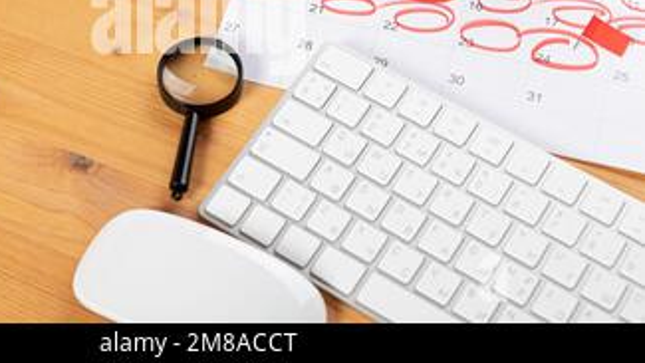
### the depth at the keyboard key at [399, 302]? Measure in centimeters.
84.4 centimeters.

### What is the depth value of the magnifying glass black handle at [185, 155]? Measure in centimeters.
88.4 centimeters.

### is the white computer mouse closer than 150 centimeters to the camera
(yes/no)
Yes.

### How long would a straight line from the white computer mouse at [187, 276] to the magnifying glass black handle at [185, 155] be? Measure in centimeters.
7.1 centimeters.

### Give me the depth of the surface at [570, 112]. Measure in centimeters.
89.9 centimeters.

### Looking at this photo, what's the depth of the surface at [82, 60]? Measure in centimeters.
92.8 centimeters.

